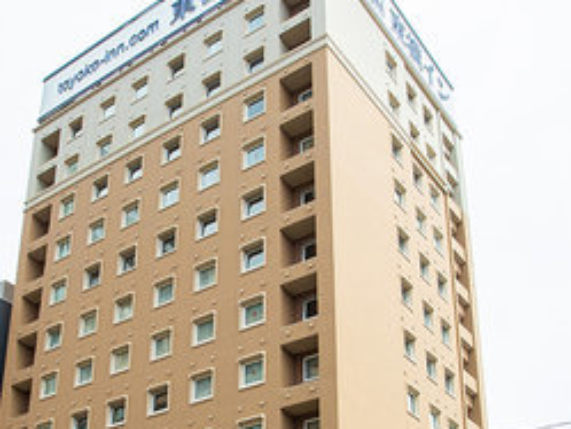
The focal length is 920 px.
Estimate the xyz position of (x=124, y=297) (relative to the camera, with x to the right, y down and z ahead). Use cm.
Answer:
(-918, 469, 5219)

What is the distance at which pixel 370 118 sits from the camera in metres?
53.3

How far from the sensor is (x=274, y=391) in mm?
42076

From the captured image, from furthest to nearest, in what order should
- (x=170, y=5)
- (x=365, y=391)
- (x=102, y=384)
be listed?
1. (x=170, y=5)
2. (x=102, y=384)
3. (x=365, y=391)

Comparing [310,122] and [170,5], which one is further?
[170,5]

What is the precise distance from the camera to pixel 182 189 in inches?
2091

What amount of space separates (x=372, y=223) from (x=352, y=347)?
877cm

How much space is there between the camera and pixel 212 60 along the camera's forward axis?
5671 centimetres

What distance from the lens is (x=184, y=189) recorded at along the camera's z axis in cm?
5300

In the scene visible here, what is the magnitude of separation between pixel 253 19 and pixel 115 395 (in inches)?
919

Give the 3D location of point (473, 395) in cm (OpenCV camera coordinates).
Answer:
(1151, 1112, 5684)

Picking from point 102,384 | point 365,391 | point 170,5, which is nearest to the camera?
point 365,391

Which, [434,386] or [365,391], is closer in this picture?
[365,391]

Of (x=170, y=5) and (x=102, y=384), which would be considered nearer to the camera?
(x=102, y=384)

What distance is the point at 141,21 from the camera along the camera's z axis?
63977 mm

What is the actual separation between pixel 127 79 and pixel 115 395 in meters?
22.8

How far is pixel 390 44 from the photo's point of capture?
59.9 metres

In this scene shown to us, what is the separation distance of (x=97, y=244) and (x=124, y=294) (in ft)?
18.0

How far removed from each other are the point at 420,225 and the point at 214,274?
1429 centimetres

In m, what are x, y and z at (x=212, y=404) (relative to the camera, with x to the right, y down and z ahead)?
(-3.56, 9.24, 44.19)

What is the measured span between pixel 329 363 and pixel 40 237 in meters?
28.1

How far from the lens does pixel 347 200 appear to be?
4686 centimetres

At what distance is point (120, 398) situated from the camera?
48544mm
